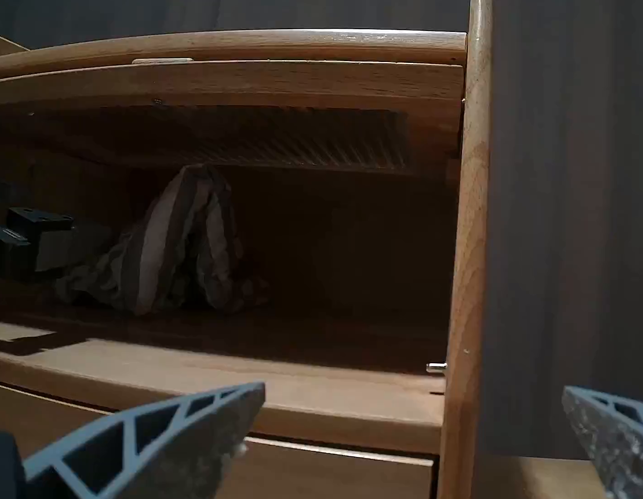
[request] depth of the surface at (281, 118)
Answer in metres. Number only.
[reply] 0.285
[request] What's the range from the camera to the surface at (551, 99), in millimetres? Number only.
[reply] 971
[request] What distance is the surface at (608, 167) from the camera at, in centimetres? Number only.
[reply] 92.4
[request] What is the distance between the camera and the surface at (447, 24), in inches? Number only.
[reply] 42.5
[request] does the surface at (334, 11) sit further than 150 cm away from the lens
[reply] No
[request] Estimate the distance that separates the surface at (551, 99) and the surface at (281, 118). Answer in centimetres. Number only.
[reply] 93.3
